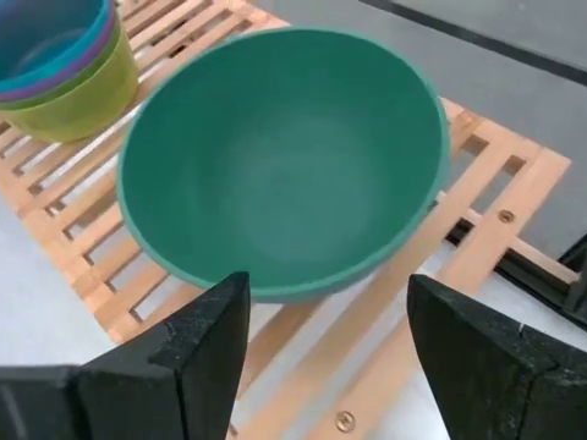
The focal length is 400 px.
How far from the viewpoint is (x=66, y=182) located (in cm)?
28.0

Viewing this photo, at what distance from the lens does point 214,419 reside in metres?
0.075

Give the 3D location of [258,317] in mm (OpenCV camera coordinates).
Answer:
(-19, 53, 214)

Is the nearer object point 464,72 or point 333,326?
point 333,326

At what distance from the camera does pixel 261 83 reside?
23.1 cm

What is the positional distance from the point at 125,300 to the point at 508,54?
1.838 meters

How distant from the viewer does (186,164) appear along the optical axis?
0.227 m

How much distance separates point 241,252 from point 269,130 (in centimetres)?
7.9

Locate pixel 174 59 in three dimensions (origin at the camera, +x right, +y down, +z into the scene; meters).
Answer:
(-0.099, -0.133, 0.326)

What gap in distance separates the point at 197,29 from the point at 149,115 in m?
0.180

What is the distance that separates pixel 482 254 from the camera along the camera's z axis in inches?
8.26

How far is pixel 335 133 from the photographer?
23.5 centimetres

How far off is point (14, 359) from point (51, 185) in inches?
9.85

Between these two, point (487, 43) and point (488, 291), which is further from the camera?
point (487, 43)

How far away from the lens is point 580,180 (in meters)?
1.291

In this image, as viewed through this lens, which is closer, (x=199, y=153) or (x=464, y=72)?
(x=199, y=153)

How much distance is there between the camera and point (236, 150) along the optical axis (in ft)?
0.802
